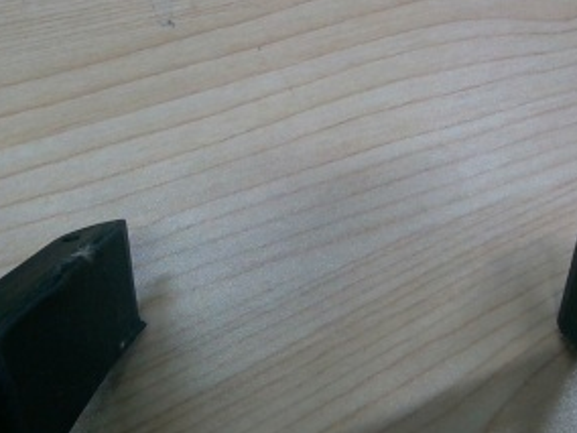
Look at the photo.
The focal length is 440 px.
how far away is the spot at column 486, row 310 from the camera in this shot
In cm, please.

12.4

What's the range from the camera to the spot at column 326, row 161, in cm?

14.4

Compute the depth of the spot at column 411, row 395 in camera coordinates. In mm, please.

116

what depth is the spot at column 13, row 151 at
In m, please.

0.144

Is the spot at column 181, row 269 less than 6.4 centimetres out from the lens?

No.

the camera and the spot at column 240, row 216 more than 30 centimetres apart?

No.

